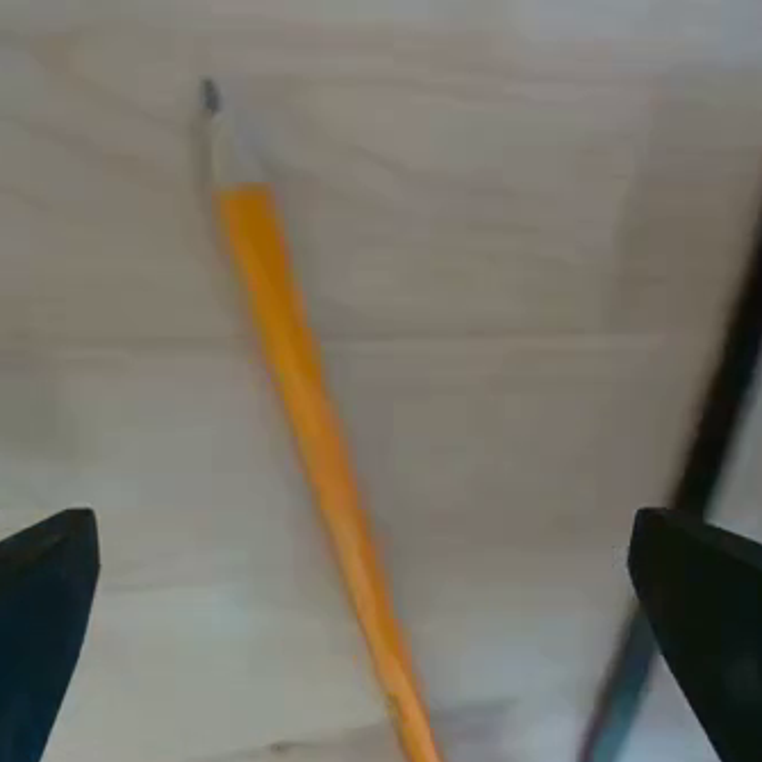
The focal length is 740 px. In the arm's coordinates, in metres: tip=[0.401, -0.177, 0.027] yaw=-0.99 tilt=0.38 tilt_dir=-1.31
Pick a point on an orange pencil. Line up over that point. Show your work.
Orange pencil: pixel (308, 433)
Where the gripper would land: (287, 452)
Offset right in the picture ≈ 0.003 m
Offset up in the picture ≈ 0.004 m
Picture right, in the arm's axes = (cos(yaw), sin(yaw)) = (cos(-0.99), sin(-0.99)) = (0.549, -0.836)
Picture up, in the arm's axes = (-sin(yaw), cos(yaw)) = (0.836, 0.549)
Move = offset right × picture right + offset up × picture up = 0.003 × (0.549, -0.836) + 0.004 × (0.836, 0.549) = (0.005, 0.000) m
Target = tip + move = (0.401, -0.177) + (0.005, 0.000) = (0.406, -0.177) m
Length of the move = √(0.005² + 0.000²) = 0.005 m
Lined up before the move (within 0.02 m)? 0.005 < 0.02, so yes
